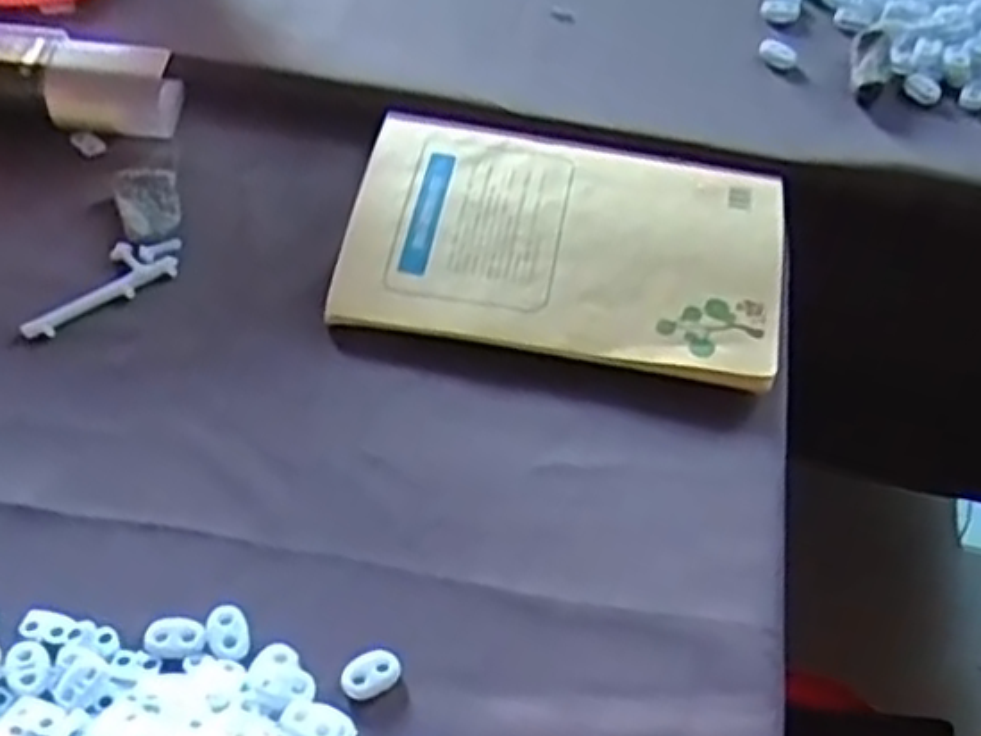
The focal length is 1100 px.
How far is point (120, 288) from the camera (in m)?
0.510
